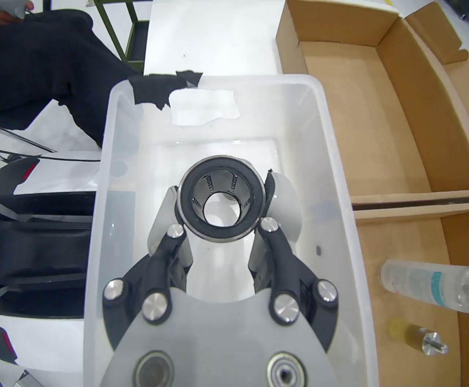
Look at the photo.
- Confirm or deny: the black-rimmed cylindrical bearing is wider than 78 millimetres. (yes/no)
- no
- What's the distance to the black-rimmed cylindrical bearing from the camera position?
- approx. 111 millimetres
